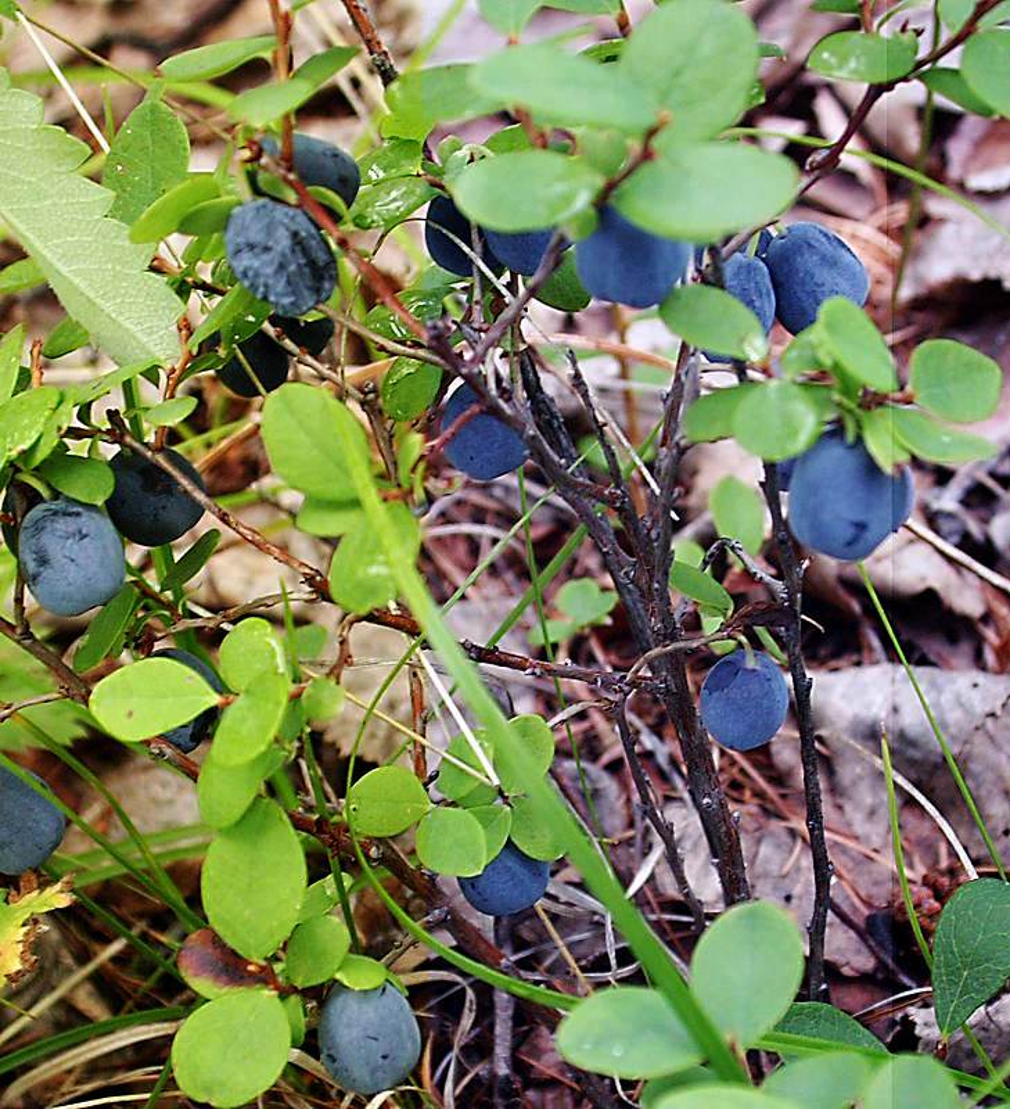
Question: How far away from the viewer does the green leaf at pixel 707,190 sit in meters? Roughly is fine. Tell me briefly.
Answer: 0.14m from the camera.

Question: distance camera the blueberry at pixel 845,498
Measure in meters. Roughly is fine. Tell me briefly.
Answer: Roughly 0.16m from the viewpoint.

